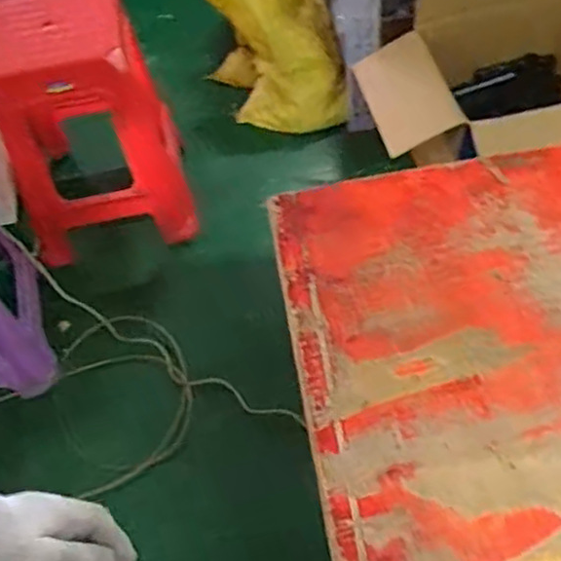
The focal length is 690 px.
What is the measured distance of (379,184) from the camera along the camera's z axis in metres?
0.847

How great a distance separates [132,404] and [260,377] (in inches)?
13.46

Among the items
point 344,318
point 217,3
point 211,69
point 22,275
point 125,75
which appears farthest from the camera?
point 211,69

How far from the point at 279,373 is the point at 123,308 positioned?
419 mm

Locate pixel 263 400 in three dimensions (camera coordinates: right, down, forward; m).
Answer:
(-0.042, 0.296, 1.699)

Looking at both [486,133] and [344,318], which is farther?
[486,133]

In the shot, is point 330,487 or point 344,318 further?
point 344,318

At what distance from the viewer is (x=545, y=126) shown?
146.7 centimetres

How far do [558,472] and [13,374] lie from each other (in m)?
1.130

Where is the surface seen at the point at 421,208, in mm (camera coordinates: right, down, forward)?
(169, -86, 831)

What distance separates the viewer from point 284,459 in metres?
1.520

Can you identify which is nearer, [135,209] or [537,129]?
[537,129]

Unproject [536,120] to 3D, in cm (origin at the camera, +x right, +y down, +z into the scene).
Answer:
(54.2, -34.0, 146.6)

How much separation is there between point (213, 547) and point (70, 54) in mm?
1051

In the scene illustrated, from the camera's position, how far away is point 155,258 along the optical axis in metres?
1.685

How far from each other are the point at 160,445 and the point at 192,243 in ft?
1.668

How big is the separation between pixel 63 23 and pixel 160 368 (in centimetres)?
73.7

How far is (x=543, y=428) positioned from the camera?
2.208 feet

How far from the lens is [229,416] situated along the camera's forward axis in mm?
1530

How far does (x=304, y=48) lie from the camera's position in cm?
178.4

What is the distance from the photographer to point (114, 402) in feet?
4.954

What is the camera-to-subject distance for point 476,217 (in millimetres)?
816

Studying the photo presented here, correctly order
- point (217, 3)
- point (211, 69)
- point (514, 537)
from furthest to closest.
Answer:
point (211, 69)
point (217, 3)
point (514, 537)
